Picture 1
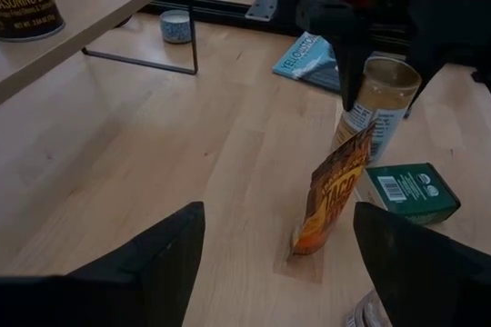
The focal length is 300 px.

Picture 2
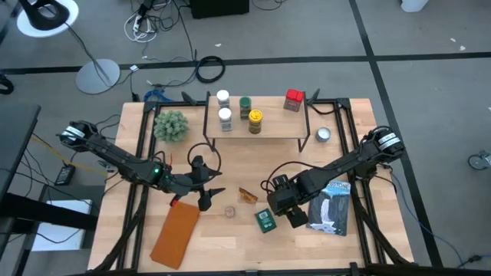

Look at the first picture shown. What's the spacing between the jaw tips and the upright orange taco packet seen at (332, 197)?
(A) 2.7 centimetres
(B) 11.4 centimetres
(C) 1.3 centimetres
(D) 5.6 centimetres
(B) 11.4 centimetres
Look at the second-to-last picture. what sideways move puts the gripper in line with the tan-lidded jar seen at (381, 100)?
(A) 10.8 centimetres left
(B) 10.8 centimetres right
(B) 10.8 centimetres right
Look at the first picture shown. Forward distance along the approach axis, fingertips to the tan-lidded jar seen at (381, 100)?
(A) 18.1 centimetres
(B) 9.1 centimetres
(A) 18.1 centimetres
